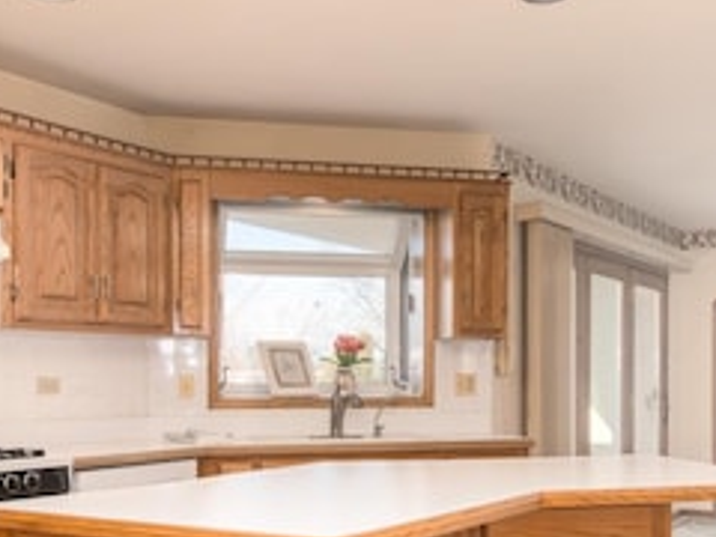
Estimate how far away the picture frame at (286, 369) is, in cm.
472.7
